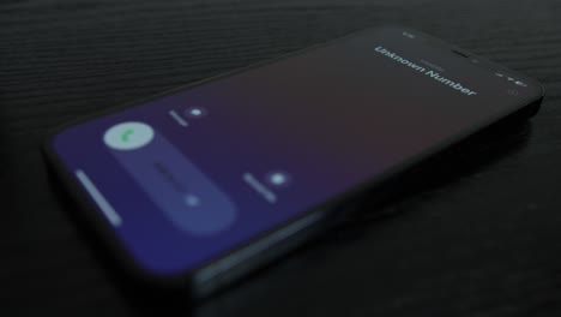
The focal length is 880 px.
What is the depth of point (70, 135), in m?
0.246
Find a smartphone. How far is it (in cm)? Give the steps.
Pixel: (275, 149)
Edge pixels: (77, 210), (519, 73)
Apparent size = √((519 − 77)² + (210 − 73)²) = 463 px
True size ≈ 13.0 cm
Distance = focal length × true size ÷ apparent size = 880 × 13.0 ÷ 463 = 24.7 cm
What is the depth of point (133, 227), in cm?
21.9
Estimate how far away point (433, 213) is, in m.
0.239
